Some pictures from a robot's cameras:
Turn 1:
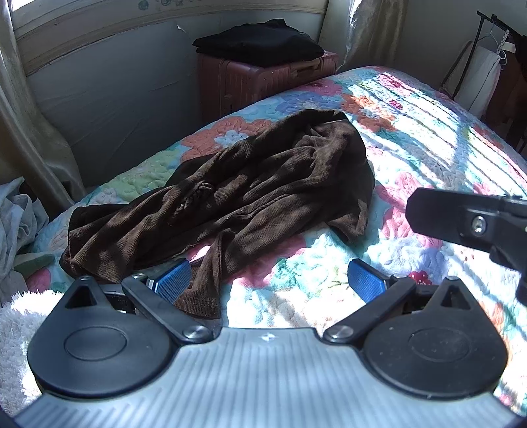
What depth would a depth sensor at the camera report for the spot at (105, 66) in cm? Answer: around 47.5 centimeters
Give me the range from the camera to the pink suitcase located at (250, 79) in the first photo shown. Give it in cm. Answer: around 54.0 centimeters
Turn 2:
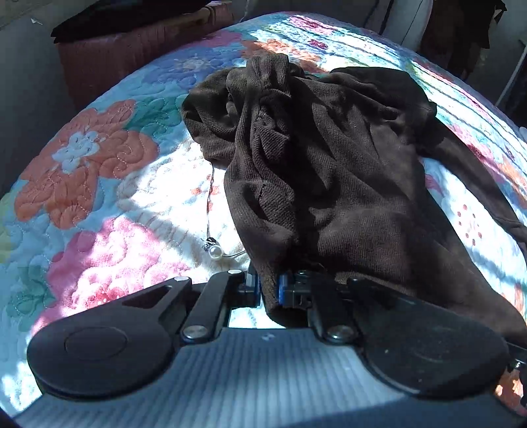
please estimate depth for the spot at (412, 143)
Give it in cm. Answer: around 27.4 centimeters
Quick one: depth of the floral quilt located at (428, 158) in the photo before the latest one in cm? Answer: around 46.6 centimeters
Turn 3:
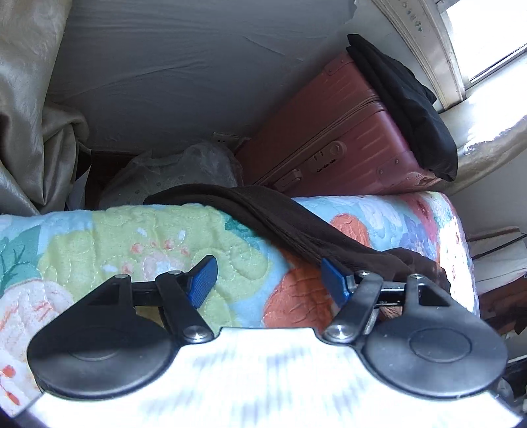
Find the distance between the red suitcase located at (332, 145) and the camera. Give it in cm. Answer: around 40.1 centimeters
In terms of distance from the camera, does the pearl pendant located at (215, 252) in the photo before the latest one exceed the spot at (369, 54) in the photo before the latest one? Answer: no
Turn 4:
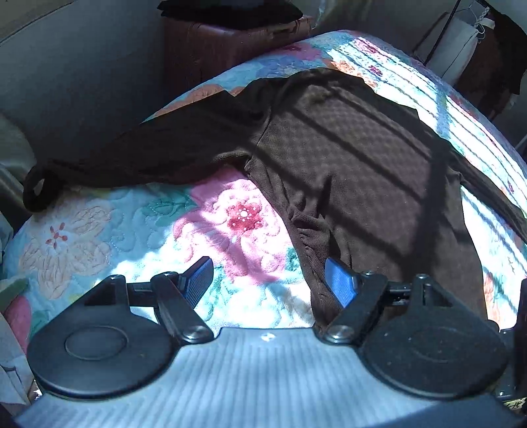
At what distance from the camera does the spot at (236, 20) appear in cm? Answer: around 41.6 centimeters
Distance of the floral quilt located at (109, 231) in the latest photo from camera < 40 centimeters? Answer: yes
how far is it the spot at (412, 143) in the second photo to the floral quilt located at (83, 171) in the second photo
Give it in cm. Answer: around 38.9 centimeters
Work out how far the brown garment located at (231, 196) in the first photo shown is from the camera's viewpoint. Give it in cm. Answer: around 33.7 centimeters
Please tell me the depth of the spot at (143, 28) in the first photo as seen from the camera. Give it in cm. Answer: around 48.2 centimeters
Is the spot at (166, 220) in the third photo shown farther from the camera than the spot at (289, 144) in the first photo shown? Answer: no
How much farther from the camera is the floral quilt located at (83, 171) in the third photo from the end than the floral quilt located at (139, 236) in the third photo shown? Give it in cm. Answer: 6.3 centimeters
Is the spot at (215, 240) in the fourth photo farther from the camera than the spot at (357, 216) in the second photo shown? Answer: yes
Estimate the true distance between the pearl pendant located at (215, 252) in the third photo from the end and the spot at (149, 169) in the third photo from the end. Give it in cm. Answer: around 11.0 centimeters
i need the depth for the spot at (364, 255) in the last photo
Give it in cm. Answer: around 28.5 centimeters
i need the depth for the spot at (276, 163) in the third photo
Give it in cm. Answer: around 51.7 centimeters
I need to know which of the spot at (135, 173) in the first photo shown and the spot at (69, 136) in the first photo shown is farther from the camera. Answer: the spot at (69, 136) in the first photo shown
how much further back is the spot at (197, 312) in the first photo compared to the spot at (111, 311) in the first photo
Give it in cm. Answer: around 17.8 centimeters
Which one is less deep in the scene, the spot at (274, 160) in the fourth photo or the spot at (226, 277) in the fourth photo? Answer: the spot at (226, 277) in the fourth photo
